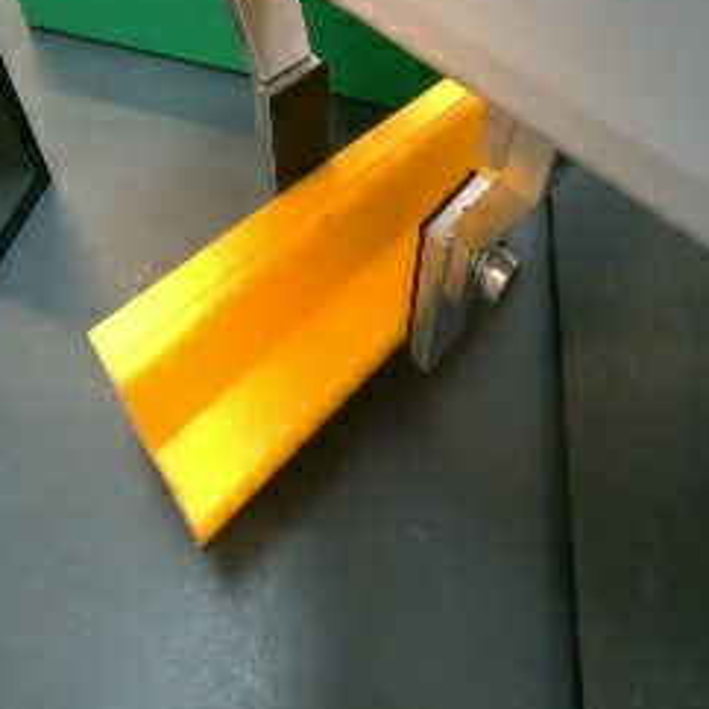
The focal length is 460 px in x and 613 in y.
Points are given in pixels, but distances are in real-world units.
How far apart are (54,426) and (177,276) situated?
0.056m

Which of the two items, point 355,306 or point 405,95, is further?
point 405,95

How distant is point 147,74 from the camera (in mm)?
220

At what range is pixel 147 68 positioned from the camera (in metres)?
0.223

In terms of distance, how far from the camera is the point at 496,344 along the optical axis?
0.170m

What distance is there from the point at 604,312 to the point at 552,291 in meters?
0.029

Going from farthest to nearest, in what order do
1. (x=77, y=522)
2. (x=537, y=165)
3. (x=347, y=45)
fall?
(x=347, y=45) > (x=77, y=522) > (x=537, y=165)

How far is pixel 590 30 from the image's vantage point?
0.189 feet

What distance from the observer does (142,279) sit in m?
0.168

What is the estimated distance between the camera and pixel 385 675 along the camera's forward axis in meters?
0.120

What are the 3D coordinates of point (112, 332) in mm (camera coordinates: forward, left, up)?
(119, 64, 4)

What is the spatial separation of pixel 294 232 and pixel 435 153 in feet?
0.200

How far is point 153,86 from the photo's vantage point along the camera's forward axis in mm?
217

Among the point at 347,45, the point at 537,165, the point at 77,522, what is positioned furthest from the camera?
the point at 347,45

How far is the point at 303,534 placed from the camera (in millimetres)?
134

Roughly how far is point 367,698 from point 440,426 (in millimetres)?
66

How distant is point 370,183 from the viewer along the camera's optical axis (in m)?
0.149

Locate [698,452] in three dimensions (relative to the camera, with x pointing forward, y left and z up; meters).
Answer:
(0.121, -0.090, -0.019)

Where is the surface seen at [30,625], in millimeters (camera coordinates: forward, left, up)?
(117, 85, -54)

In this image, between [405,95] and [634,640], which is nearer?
[634,640]

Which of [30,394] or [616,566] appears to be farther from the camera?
[30,394]

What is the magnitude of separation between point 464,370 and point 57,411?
136 mm

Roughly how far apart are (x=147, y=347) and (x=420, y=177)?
0.101 metres
